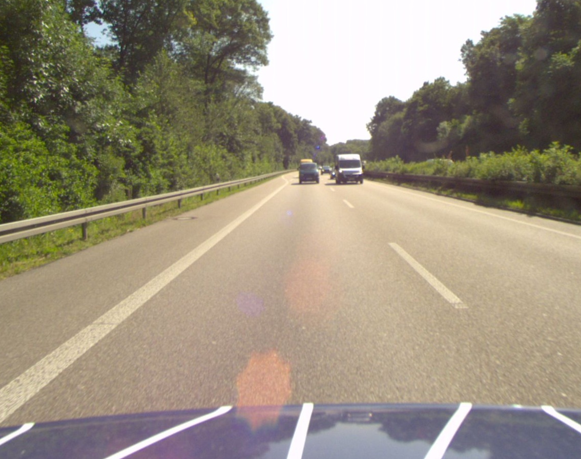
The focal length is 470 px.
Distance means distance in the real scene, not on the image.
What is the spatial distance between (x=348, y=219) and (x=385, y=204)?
4832 mm

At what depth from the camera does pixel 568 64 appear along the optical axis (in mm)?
35428

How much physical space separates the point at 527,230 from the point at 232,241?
666cm

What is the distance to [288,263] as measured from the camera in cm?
826

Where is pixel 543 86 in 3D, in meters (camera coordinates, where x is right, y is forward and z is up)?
(21.51, 37.62, 12.14)

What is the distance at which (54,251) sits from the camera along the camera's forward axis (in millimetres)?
10608

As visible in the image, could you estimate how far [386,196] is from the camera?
22.2 meters

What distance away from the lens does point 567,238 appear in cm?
922

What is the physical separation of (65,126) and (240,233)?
8.43 m

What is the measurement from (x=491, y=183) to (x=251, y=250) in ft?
37.4

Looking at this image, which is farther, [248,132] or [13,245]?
[248,132]

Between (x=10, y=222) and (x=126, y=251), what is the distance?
341 cm

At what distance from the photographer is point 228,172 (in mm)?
34720

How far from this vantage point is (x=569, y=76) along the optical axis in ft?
118

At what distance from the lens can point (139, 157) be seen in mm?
20071

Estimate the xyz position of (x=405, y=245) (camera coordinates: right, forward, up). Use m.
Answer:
(2.27, 9.23, -0.28)

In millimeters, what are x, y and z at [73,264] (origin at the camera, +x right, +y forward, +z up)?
(-3983, 8904, -593)

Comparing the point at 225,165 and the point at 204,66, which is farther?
the point at 204,66

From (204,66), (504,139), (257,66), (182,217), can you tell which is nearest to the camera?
(182,217)

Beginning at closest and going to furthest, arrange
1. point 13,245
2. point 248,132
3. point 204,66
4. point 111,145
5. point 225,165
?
point 13,245 < point 111,145 < point 225,165 < point 248,132 < point 204,66

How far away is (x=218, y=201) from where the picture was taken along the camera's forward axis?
2355 centimetres

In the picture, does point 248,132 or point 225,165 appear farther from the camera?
point 248,132

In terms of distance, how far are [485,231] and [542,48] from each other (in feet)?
136
